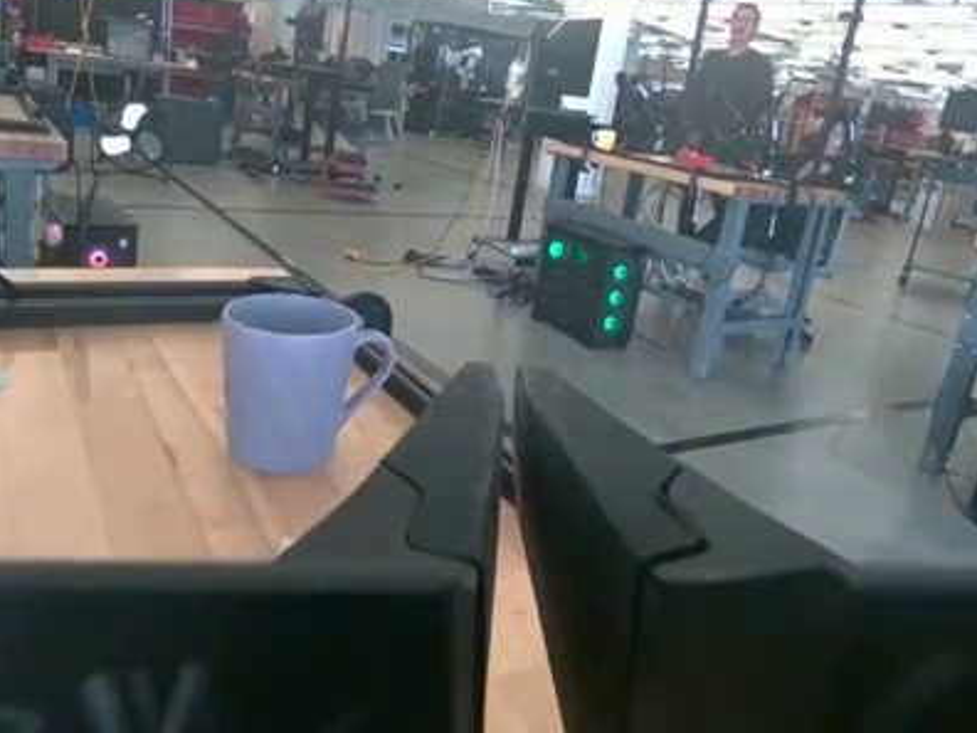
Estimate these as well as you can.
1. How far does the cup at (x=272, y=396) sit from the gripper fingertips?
about 16.1 in
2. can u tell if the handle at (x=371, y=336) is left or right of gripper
left
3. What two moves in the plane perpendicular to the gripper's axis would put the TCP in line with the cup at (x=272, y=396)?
left by 4.3 in, down by 7.2 in
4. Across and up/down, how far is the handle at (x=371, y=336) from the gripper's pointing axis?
left by 2.0 in, down by 6.6 in
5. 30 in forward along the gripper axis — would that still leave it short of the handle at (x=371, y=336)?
no
